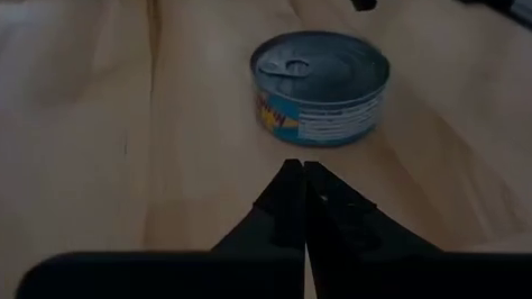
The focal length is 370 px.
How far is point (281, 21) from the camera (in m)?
0.344
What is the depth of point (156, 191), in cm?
18.9
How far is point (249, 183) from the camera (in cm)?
19.4
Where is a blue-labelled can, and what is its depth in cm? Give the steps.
Location: (320, 70)
Endpoints: (256, 88), (383, 88)
Size in the image = 383 − 256 = 127 px
Actual size ≈ 7.2 cm
Depth = focal length × actual size / size in the image = 370 × 7.2 / 127 = 21.0 cm
